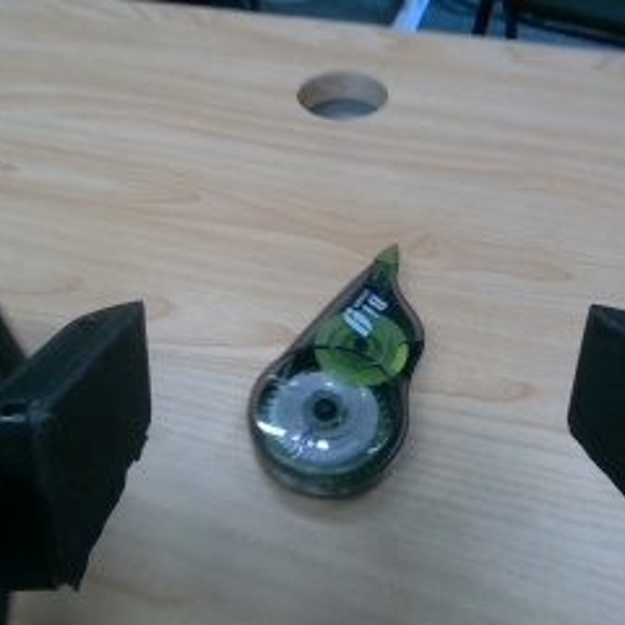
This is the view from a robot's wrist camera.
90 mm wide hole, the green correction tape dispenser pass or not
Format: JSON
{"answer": true}
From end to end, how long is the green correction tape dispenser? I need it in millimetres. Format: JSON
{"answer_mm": 69}
